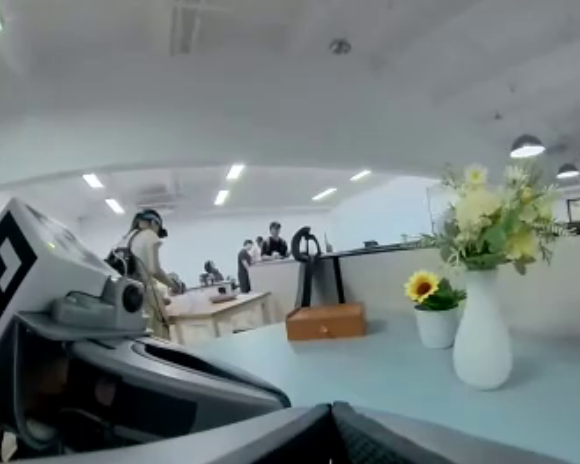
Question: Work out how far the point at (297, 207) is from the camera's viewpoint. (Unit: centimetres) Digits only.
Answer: 572.8

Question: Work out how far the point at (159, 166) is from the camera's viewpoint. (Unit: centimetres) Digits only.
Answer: 253.3

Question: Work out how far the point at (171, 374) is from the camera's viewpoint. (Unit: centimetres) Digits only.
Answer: 9.7

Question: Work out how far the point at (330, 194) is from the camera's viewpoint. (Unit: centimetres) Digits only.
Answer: 570.2

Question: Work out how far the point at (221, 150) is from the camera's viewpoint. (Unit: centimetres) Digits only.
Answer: 267.4

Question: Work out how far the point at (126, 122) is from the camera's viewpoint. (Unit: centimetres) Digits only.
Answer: 239.6

